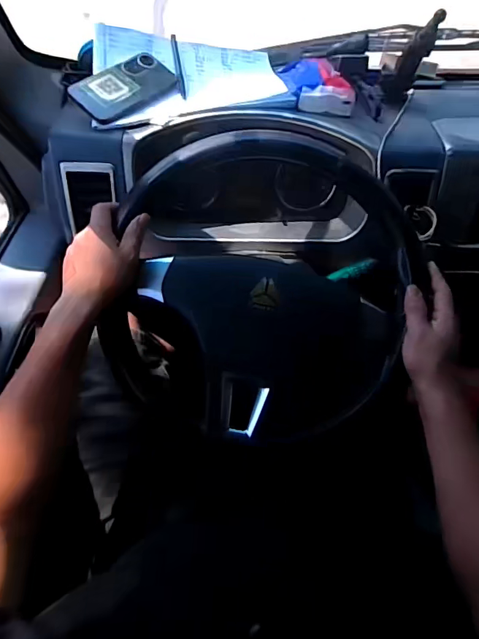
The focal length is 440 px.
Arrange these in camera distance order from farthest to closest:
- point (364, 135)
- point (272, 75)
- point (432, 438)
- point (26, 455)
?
point (272, 75)
point (364, 135)
point (432, 438)
point (26, 455)

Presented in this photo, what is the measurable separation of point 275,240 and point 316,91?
225 millimetres

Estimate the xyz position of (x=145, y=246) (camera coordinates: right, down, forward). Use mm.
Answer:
(-150, -115, 691)

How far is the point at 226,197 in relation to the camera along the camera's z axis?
713mm

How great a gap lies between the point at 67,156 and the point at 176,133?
15.8cm

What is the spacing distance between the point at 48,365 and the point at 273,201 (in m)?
0.447

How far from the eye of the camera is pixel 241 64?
0.743 m

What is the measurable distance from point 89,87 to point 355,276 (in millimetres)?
469

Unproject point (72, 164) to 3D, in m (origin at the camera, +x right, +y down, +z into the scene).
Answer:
(-0.239, -0.223, 0.623)

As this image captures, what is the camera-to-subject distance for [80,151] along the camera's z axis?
2.025 feet

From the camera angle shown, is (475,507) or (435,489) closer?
(475,507)

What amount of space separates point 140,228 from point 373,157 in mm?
345

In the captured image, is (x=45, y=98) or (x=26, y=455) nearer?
(x=26, y=455)

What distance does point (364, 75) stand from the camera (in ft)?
2.288

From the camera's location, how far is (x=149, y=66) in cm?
67.9

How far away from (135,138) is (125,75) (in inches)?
4.90

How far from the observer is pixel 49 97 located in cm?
70.1

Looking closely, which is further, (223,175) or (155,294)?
(223,175)

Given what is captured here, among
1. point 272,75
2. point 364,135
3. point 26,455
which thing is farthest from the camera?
point 272,75

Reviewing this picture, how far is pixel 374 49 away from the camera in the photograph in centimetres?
77.8

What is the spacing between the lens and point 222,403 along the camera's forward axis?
532 mm

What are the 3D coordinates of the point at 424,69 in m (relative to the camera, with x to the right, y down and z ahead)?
(0.332, -0.448, 0.776)

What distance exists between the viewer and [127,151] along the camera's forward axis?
2.013 ft
